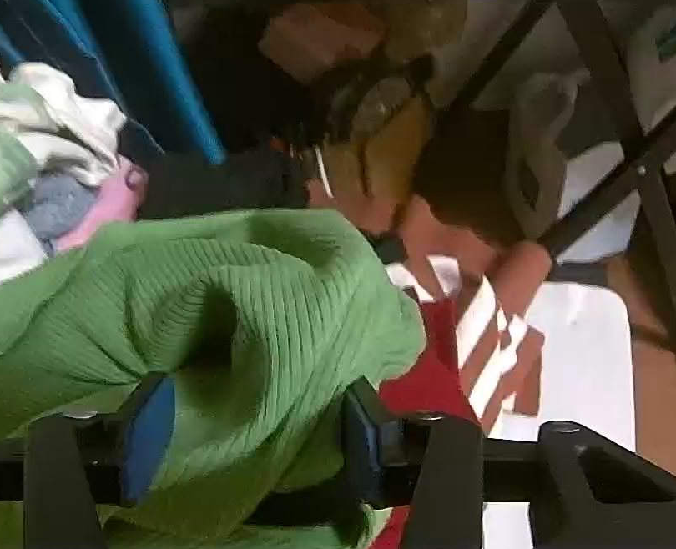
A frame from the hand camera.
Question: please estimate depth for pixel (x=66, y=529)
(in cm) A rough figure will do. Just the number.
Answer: 6

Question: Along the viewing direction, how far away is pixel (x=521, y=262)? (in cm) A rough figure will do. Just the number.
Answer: 47

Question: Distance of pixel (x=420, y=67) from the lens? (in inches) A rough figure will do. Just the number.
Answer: 33

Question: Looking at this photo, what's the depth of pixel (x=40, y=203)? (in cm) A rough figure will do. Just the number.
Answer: 32

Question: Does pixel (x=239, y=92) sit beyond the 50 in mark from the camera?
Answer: No.

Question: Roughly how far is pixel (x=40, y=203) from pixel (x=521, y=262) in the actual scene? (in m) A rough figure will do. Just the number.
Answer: 0.35

